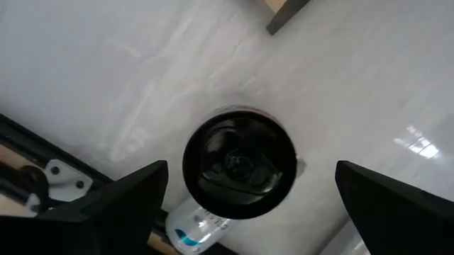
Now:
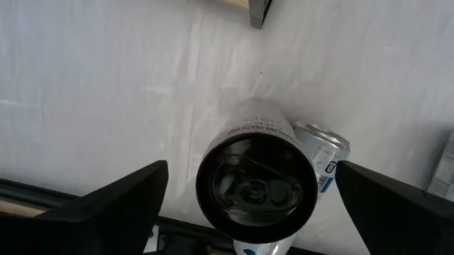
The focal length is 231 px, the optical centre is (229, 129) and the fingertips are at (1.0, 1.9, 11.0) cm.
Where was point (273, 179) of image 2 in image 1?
[259, 163]
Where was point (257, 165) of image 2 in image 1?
[253, 146]
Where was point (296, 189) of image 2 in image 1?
[274, 179]
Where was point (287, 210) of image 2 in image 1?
[258, 195]
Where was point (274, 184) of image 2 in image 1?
[259, 168]
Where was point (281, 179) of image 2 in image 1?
[266, 166]
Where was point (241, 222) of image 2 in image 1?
[210, 192]
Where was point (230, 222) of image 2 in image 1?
[200, 189]
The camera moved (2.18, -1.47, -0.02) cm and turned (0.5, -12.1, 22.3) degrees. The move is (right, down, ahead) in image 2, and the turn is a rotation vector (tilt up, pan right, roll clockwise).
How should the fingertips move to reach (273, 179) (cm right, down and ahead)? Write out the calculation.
Match in image 1: (259, 163)
Lens distortion: small
Without the rotation = (259, 163) rotated by (-0.5, 12.1, -22.3) degrees = (322, 143)
Parallax in x = 322 - 273 = 49 px
Pixels from centre = 322 - 229 = 93 px
Depth = (focal length * move right - pixels from centre * move ahead) / parallax = (231 * 2.18 - 93 * (-0.02)) / 49 = (503.58 - (-1.86)) / 49 = 505.44 / 49 = 10.3 cm
Right of the camera = (x - centre x) * depth / focal length = (273 - 229) * 10.3 / 231 = 2.0 cm
Down from the camera = (y - centre y) * depth / focal length = (179 - 129) * 10.3 / 231 = 2.2 cm
Offset = (right, down, depth) - fingertips = (2.0, 2.2, 10.3) - (1.0, 1.9, 11.0) = (1.0, 0.3, -0.7) cm
Is that point where the fingertips would close? yes
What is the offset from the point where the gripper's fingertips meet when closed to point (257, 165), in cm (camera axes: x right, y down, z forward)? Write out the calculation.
Match in image 1: (253, 146)
Lens distortion: small
Without the rotation = (253, 146) rotated by (-0.5, 12.1, -22.3) degrees = (308, 128)
Parallax in x = 308 - 257 = 51 px
Pixels from centre = 308 - 229 = 79 px
Depth = (focal length * move right - pixels from centre * move ahead) / parallax = (231 * 2.18 - 79 * (-0.02)) / 51 = (503.58 - (-1.58)) / 51 = 505.16 / 51 = 9.9 cm
Right of the camera = (x - centre x) * depth / focal length = (257 - 229) * 9.9 / 231 = 1.2 cm
Down from the camera = (y - centre y) * depth / focal length = (165 - 129) * 9.9 / 231 = 1.5 cm
Offset = (right, down, depth) - fingertips = (1.2, 1.5, 9.9) - (1.0, 1.9, 11.0) = (0.2, -0.4, -1.1) cm
Is that point where the fingertips would close? yes
